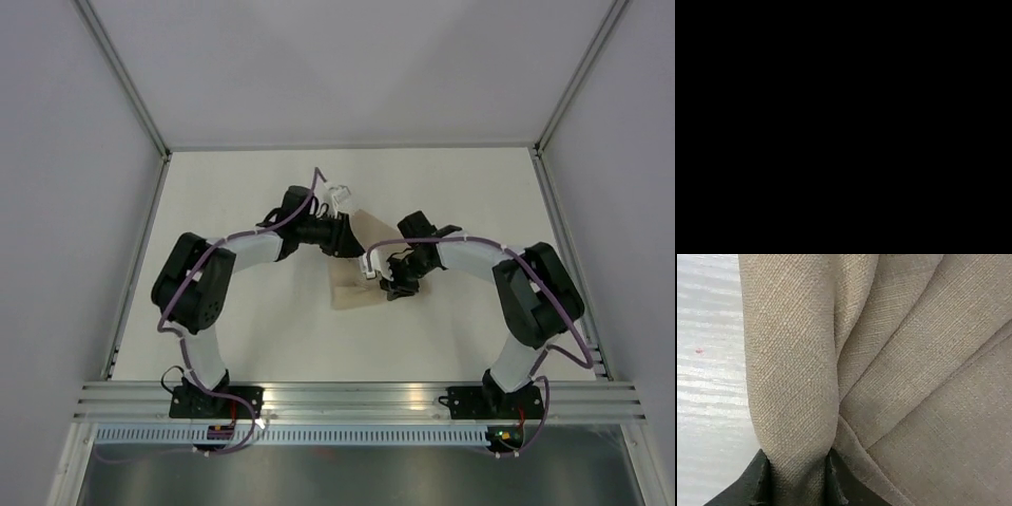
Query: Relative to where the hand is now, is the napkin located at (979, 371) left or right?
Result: I'd say right.
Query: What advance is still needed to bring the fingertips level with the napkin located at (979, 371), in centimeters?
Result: 2.5 centimeters along the approach axis.
